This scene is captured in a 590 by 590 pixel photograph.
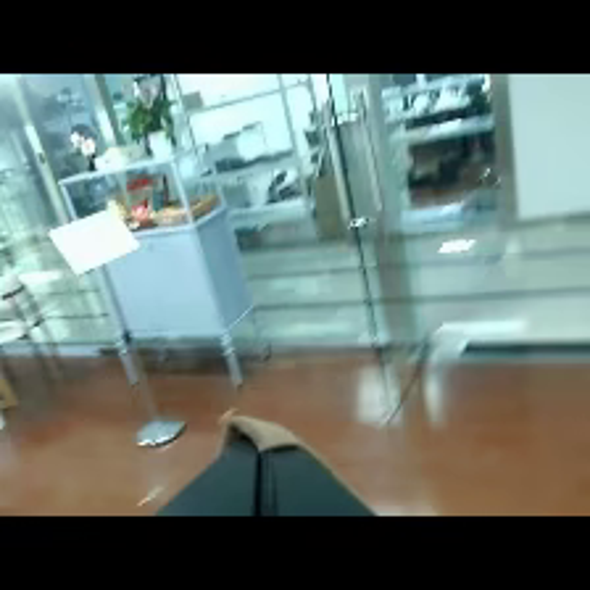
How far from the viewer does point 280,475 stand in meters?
0.156

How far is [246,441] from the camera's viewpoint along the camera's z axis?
0.181 m

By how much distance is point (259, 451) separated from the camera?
17.5 centimetres

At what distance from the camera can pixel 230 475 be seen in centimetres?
15.3

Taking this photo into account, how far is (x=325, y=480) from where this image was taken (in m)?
0.151

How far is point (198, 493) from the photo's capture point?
0.142 m

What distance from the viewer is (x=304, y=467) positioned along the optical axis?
15.9 cm
